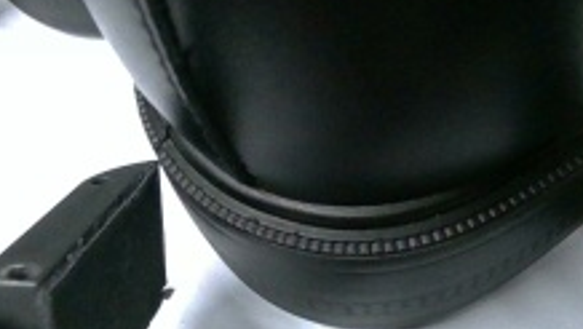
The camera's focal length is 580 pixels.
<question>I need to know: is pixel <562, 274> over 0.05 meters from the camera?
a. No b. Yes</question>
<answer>b</answer>
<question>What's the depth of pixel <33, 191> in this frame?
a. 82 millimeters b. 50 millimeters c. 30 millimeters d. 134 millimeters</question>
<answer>d</answer>
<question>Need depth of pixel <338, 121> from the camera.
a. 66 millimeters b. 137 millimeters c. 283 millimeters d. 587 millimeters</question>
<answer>a</answer>
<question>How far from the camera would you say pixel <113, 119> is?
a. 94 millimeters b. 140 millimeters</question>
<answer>b</answer>
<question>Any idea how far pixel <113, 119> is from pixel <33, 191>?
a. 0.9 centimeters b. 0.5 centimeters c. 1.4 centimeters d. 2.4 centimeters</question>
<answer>d</answer>
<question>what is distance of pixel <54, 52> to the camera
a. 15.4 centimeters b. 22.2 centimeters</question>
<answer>a</answer>
